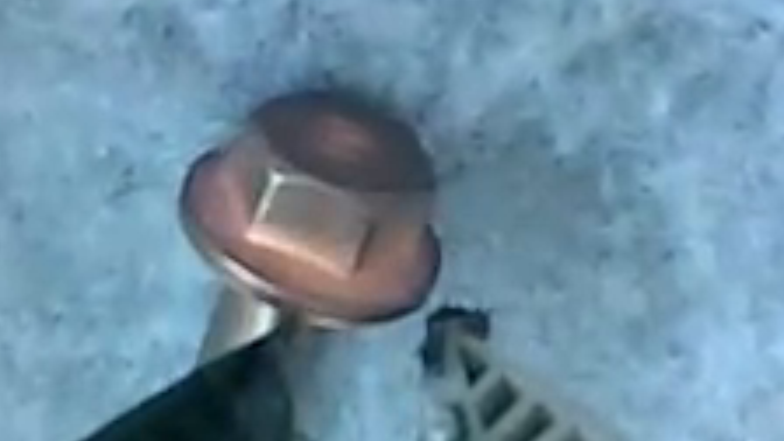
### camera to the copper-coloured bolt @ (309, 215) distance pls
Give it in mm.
I'd estimate 117 mm.

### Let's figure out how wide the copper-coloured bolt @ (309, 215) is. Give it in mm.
19 mm

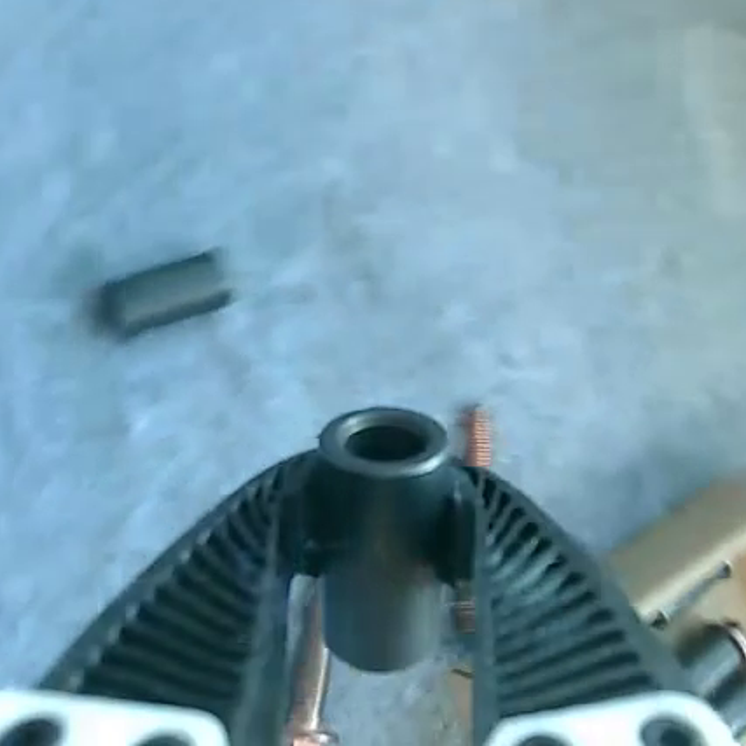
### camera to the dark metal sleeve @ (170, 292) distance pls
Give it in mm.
I'd estimate 232 mm.

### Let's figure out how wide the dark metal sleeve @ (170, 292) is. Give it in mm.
17 mm

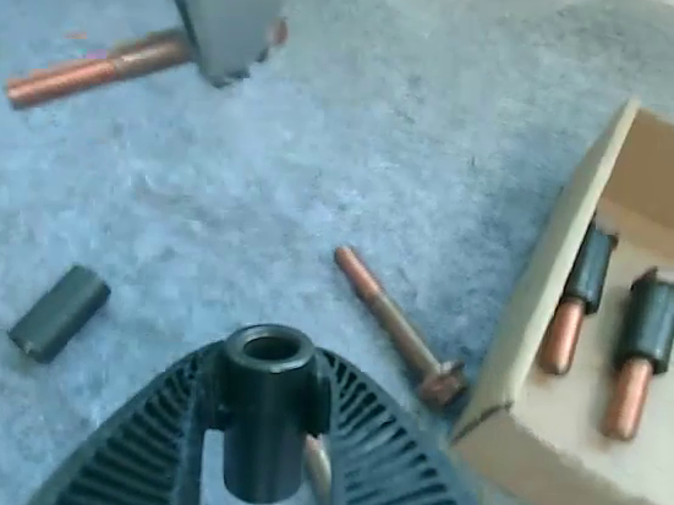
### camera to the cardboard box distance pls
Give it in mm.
I'd estimate 153 mm.

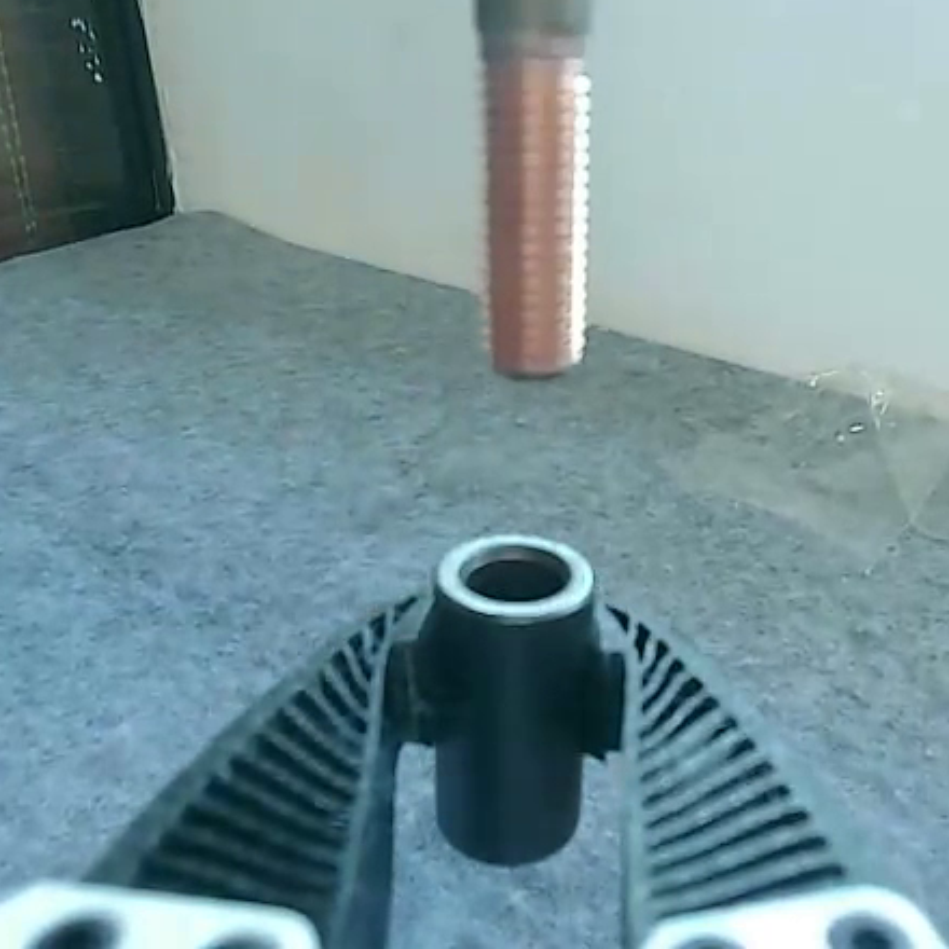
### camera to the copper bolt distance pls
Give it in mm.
I'd estimate 81 mm.

